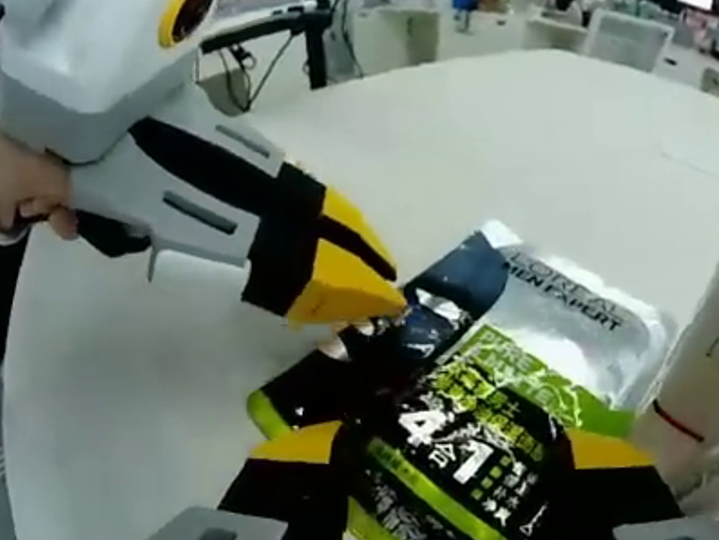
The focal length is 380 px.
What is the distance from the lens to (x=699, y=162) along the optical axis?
0.263 metres

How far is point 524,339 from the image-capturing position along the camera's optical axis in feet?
0.477

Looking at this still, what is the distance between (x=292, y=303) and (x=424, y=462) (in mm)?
69

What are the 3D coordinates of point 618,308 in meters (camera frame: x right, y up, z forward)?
(0.118, -0.020, 0.147)

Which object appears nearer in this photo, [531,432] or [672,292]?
[531,432]

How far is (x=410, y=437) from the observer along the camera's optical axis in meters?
0.124

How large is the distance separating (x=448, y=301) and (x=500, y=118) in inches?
10.89

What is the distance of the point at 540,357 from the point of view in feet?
0.449

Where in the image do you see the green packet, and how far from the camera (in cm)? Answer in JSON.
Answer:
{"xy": [455, 482], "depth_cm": 10.9}

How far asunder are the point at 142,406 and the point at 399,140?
0.949 feet

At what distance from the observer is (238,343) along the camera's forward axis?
0.568ft

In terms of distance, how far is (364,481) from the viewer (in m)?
0.116

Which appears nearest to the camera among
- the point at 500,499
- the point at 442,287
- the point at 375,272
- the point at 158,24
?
the point at 158,24

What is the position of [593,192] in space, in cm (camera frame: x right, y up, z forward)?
(16.5, 5.5, 23.3)

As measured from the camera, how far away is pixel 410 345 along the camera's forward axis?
0.508ft

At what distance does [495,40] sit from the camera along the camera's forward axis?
81.55 inches

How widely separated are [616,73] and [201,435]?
0.871 m

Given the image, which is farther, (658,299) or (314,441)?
(658,299)
